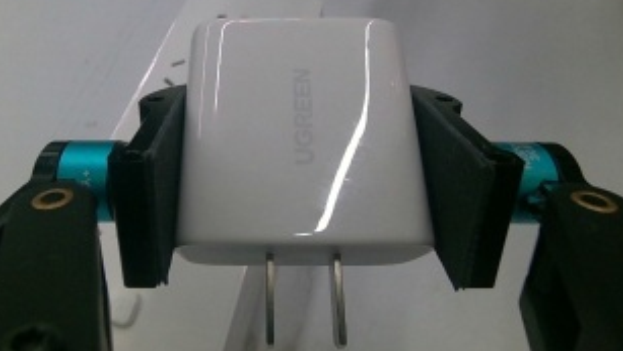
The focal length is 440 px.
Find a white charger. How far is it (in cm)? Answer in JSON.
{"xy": [305, 187], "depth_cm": 9.0}
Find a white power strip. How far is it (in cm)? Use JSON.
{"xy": [185, 319], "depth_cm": 15.6}
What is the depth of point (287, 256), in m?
0.090
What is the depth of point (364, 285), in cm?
18.5
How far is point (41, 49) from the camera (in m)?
0.326
